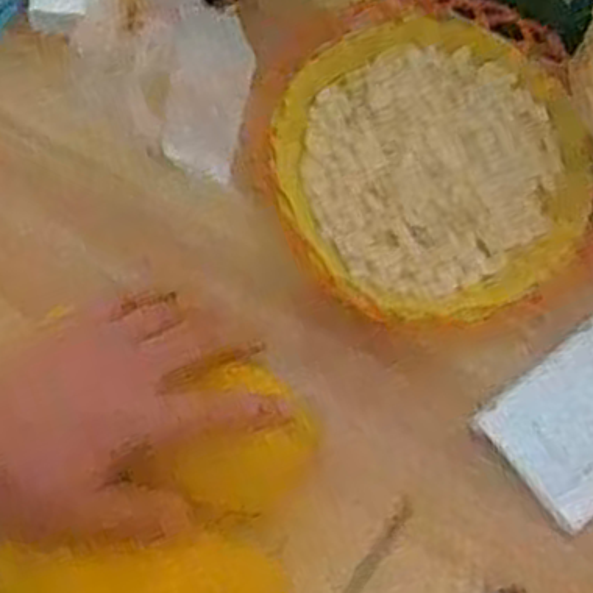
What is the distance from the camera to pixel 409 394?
0.660 m

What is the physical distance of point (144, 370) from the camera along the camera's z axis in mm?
599

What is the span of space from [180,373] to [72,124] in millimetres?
212

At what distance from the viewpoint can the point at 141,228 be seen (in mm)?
717

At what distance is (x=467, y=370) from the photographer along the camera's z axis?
66.1cm

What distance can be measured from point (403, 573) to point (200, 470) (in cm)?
12.6

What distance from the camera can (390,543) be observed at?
643 millimetres

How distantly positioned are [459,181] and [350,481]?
0.188 meters

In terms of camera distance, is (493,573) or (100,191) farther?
(100,191)

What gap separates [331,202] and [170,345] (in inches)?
5.57

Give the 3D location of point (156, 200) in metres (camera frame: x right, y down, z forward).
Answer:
(-0.089, -0.061, 0.719)

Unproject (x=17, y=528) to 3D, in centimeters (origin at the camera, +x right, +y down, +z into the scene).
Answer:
(-14.3, 11.9, 58.8)

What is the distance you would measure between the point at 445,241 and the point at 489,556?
17.6 cm

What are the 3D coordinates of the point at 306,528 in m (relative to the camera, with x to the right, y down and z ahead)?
(0.005, 0.127, 0.645)

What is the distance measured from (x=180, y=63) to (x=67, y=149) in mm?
191

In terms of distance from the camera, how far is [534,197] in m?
0.690

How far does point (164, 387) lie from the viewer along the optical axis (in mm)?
594

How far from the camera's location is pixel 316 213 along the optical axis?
2.222 feet

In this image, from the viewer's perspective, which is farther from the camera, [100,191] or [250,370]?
[100,191]

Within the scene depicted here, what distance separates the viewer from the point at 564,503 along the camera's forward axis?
0.640 meters

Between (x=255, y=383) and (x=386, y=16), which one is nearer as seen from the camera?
(x=255, y=383)
